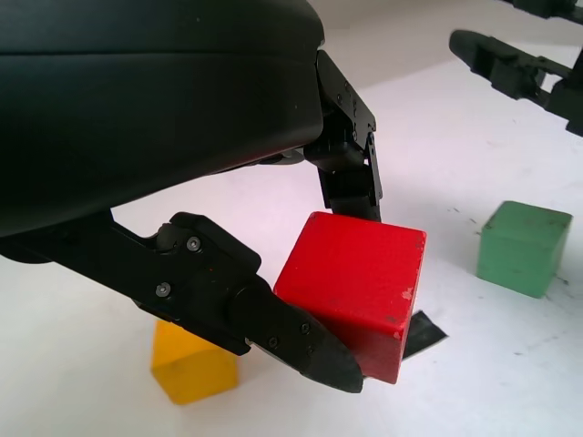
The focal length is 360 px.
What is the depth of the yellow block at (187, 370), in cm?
24.0
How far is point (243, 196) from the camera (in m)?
0.410
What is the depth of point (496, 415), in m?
0.193
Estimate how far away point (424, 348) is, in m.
0.230
